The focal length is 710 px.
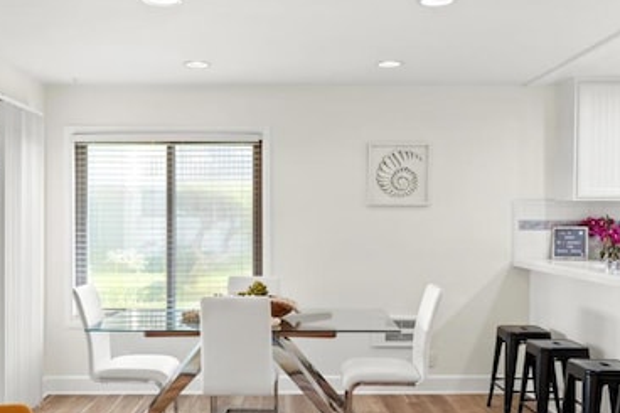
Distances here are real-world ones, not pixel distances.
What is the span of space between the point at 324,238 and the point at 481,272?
1.27 m

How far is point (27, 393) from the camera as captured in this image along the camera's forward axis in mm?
5056

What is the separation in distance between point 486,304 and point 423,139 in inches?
55.3

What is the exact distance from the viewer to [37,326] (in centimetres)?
530

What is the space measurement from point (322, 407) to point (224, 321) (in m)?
0.86

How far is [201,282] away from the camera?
5.69 m

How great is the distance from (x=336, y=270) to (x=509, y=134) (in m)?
1.76

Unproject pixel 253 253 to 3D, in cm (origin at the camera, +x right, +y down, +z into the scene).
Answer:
(-46, 38, 571)

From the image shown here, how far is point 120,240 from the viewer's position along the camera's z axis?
566 cm

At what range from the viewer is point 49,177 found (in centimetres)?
561

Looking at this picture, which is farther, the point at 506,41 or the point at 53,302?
the point at 53,302

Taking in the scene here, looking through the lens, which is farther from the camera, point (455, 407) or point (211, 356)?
point (455, 407)

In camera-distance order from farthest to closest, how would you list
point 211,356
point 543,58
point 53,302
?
point 53,302, point 543,58, point 211,356

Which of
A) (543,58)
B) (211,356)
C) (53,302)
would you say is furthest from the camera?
(53,302)

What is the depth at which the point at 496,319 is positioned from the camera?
5.73 m

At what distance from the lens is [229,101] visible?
568 cm

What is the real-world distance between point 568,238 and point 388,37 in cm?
244

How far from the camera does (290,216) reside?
568cm

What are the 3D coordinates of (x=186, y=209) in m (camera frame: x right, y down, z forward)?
(-0.99, 0.03, 5.68)

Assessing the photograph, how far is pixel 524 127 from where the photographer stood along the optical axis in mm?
5754

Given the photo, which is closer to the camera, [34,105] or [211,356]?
[211,356]

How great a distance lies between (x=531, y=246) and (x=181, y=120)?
116 inches

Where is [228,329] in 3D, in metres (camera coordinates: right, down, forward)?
(-0.44, 0.66, 3.79)
